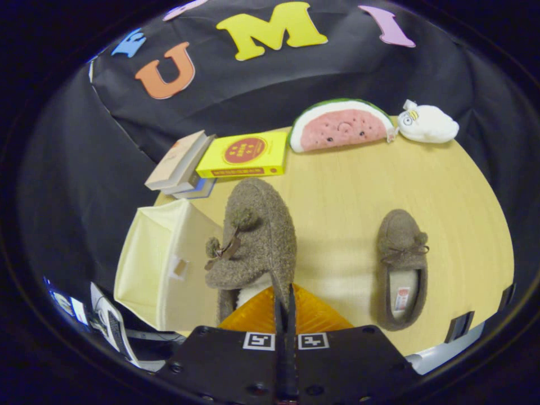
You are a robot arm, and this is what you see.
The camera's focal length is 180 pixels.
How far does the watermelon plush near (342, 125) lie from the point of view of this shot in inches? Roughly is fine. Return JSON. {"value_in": 16}
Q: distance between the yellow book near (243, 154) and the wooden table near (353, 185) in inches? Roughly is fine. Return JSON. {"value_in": 12}
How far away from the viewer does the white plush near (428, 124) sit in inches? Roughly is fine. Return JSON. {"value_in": 12}
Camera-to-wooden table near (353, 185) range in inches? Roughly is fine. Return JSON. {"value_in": 15}
